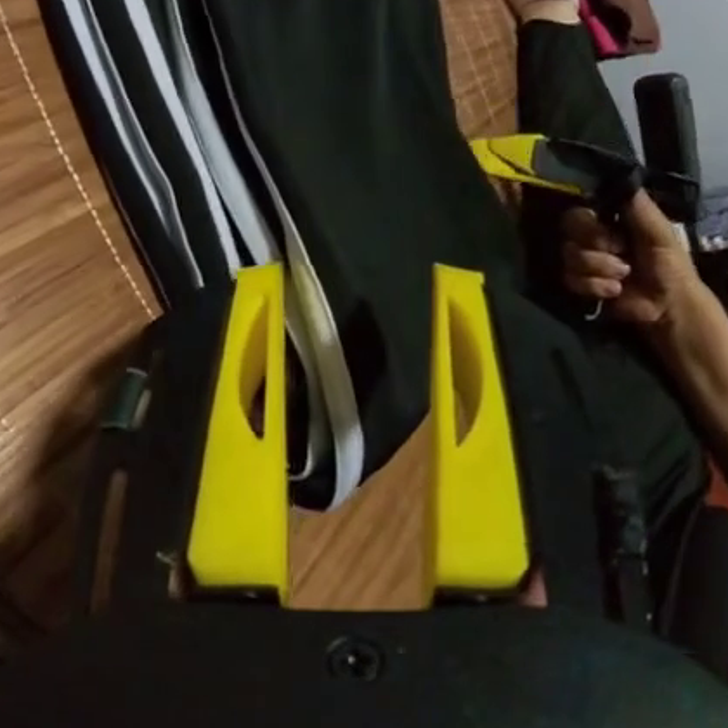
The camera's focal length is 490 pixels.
### Need the farther of the spot at pixel <496, 56> and the spot at pixel <174, 120> from the camera.
spot at pixel <496, 56>

### What distance is the spot at pixel <545, 92> from the camera at, in cm?
55.7

### So how far away from us is the spot at pixel <363, 28> in this picture, in cm?
24.9

### The spot at pixel <397, 45> and the spot at pixel <82, 54>: which is further from the camera?
spot at pixel <397, 45>

